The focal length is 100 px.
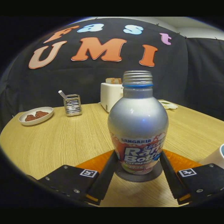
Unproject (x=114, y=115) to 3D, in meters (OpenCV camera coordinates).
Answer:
(0.003, 0.004, 0.094)

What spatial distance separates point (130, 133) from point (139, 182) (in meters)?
0.109

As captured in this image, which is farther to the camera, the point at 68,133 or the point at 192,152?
the point at 68,133

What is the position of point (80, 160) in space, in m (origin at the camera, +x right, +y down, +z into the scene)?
(-0.065, 0.102, 0.169)

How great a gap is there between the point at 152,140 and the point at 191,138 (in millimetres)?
223

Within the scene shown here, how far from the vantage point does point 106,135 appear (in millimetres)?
253

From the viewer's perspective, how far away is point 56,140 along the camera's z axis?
8.78 inches

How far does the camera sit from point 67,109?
14.07 inches

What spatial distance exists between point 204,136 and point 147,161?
0.866ft

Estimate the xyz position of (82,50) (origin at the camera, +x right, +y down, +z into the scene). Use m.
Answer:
(-0.184, -0.373, 0.437)

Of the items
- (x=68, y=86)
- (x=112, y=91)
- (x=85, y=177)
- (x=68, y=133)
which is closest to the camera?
(x=85, y=177)

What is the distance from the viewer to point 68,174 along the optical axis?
0.240ft

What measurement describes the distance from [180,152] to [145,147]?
0.149 metres

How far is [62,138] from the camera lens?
0.235m

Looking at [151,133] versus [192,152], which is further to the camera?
[192,152]

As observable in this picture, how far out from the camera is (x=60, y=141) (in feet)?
0.718

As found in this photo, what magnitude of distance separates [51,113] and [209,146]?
551 mm

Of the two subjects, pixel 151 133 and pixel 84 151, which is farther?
pixel 84 151

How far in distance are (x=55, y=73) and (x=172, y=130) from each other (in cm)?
62.1

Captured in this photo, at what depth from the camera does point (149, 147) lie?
8.9 centimetres

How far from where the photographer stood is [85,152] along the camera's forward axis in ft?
0.629

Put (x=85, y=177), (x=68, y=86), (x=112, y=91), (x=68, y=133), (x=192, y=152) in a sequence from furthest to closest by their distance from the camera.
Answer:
(x=68, y=86) → (x=112, y=91) → (x=68, y=133) → (x=192, y=152) → (x=85, y=177)

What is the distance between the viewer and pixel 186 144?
0.189 metres
